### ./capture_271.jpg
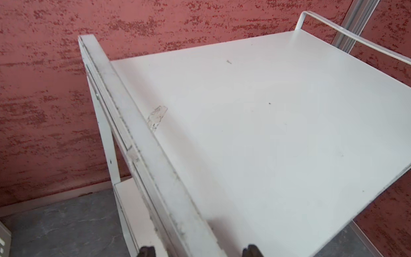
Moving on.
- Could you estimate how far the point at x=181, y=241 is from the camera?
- The camera is 3.0 inches from the point at x=181, y=241.
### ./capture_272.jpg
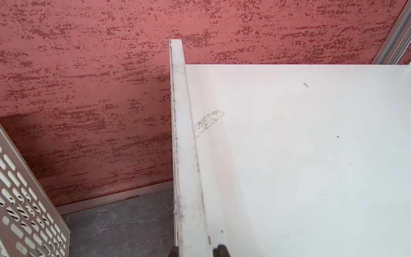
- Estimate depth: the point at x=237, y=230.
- Close to 4.5 inches.
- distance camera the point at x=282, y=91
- It's 8.1 inches away.
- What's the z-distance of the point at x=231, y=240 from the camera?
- Estimated at 4.3 inches.
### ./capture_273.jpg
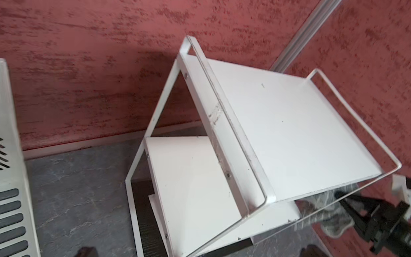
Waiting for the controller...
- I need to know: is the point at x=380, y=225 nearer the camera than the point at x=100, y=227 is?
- yes
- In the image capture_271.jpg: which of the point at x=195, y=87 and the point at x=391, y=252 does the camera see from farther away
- The point at x=391, y=252 is more distant.
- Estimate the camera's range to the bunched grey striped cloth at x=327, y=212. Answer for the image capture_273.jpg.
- Looks like 17.7 inches.
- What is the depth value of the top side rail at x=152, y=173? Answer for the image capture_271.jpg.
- The depth is 3.6 inches.
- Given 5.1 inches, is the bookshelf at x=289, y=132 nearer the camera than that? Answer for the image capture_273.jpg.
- no
